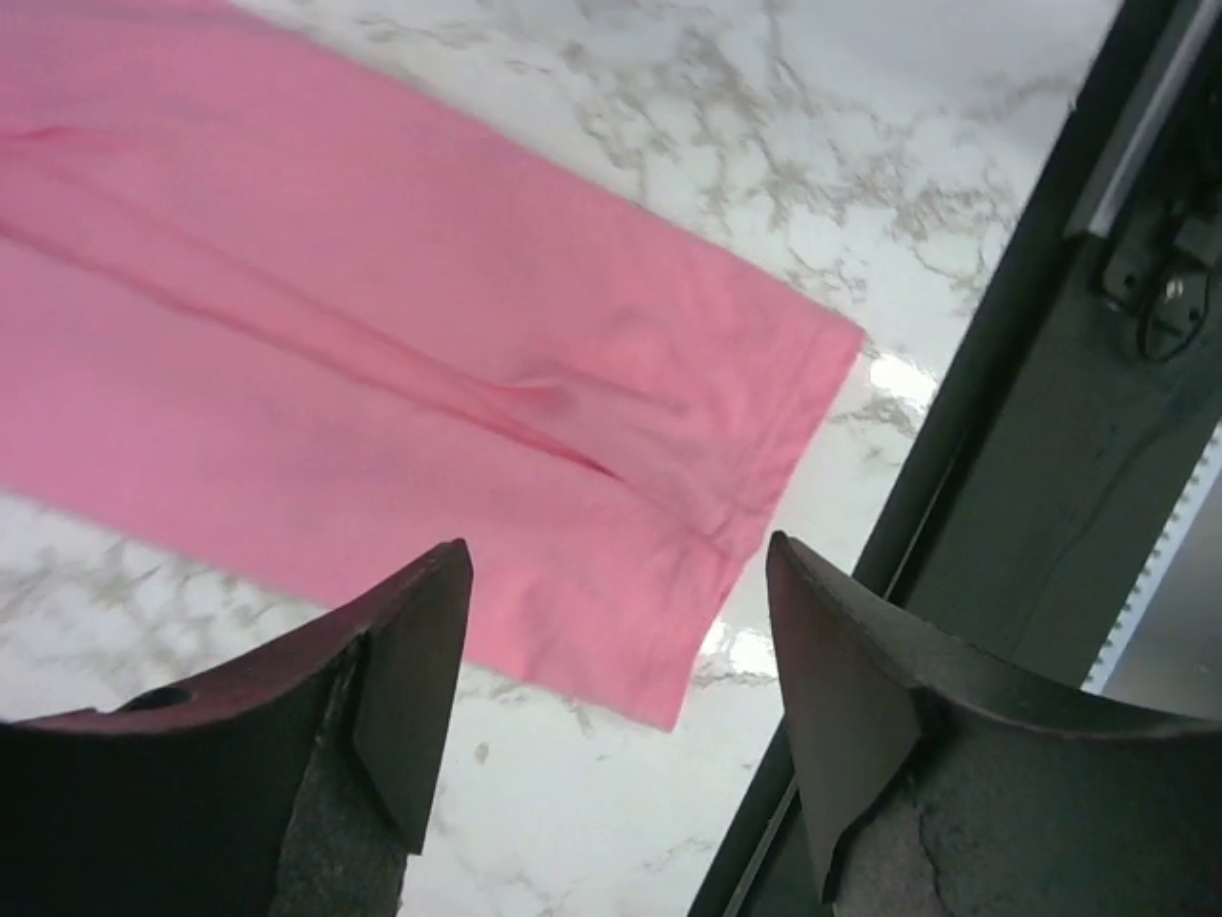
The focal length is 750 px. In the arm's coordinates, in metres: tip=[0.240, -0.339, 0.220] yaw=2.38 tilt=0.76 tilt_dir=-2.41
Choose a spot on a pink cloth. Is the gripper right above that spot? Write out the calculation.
Pink cloth: at (325, 335)
Where the gripper would land: (588, 445)
Offset right in the picture ≈ -0.120 m
Offset up in the picture ≈ 0.054 m
Picture right, in the arm's axes = (cos(yaw), sin(yaw)) = (cos(2.38), sin(2.38)) = (-0.724, 0.690)
Picture up, in the arm's axes = (-sin(yaw), cos(yaw)) = (-0.690, -0.724)
Move = offset right * picture right + offset up * picture up = -0.120 * (-0.724, 0.690) + 0.054 * (-0.690, -0.724) = (0.050, -0.122) m
New position = tip + move = (0.240, -0.339) + (0.050, -0.122) = (0.290, -0.461) m
Length of the move = sqrt(0.050^2 + (-0.122)^2) = 0.132 m
Lined up (within 0.02 m)? 0.132 >= 0.02, so no
